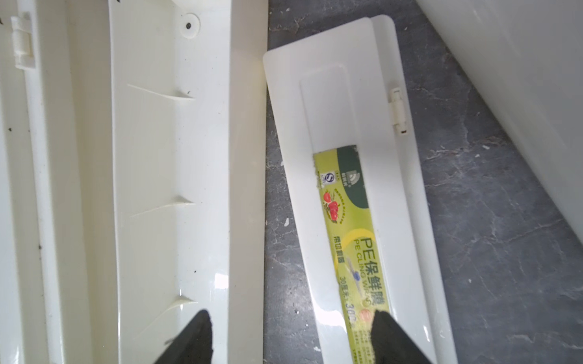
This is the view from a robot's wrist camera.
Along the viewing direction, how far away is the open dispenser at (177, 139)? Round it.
Approximately 9 inches.

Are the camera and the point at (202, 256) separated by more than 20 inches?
no

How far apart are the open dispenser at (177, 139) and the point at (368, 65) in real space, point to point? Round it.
Best guess: 7 inches.

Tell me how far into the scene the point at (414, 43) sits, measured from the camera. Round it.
It's roughly 7 inches from the lens.

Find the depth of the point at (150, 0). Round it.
Somewhere near 8 inches.

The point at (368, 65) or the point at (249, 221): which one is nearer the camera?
The point at (368, 65) is nearer.

